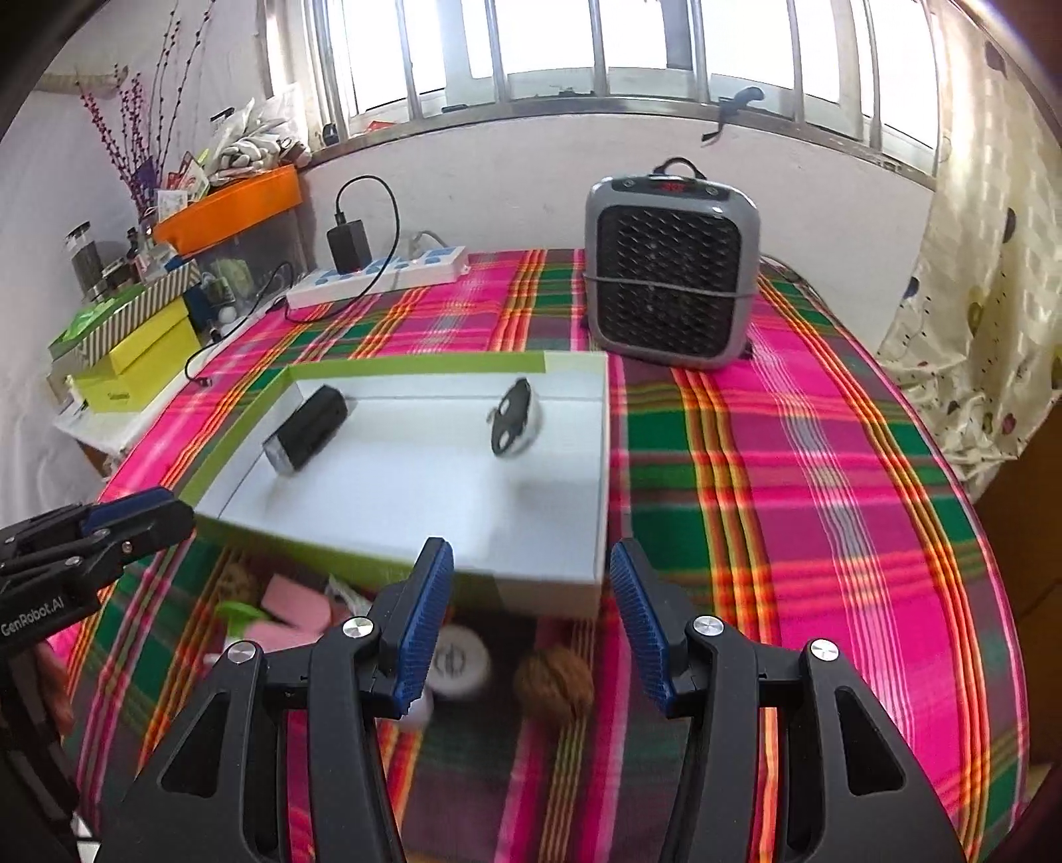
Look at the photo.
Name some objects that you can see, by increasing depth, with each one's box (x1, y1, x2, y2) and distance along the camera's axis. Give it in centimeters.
- white round cap: [425, 625, 491, 699]; 13.0 cm
- pink eraser: [244, 621, 321, 653]; 13.2 cm
- pink eraser: [261, 575, 332, 633]; 14.7 cm
- black and white object: [489, 378, 542, 457]; 20.9 cm
- black and white object: [262, 385, 348, 476]; 23.0 cm
- gray portable heater: [584, 173, 760, 369]; 23.1 cm
- green and white box: [181, 352, 609, 619]; 23.2 cm
- orange tray: [153, 165, 302, 257]; 39.9 cm
- white power strip: [287, 246, 469, 309]; 43.3 cm
- black power adapter: [327, 212, 372, 274]; 43.6 cm

